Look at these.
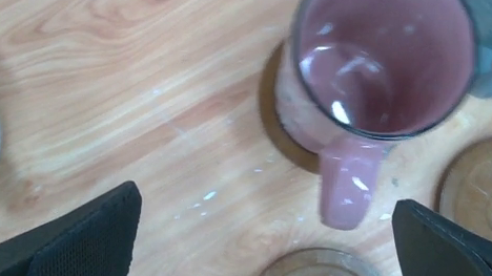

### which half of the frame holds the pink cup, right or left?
right

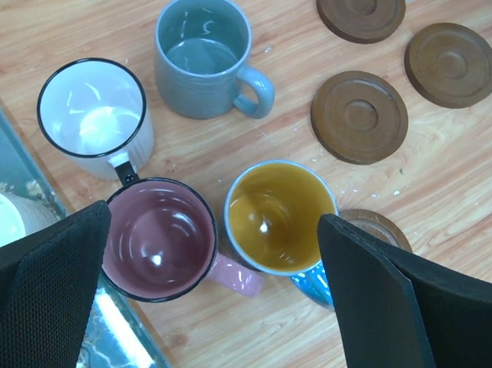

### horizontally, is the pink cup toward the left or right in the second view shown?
left

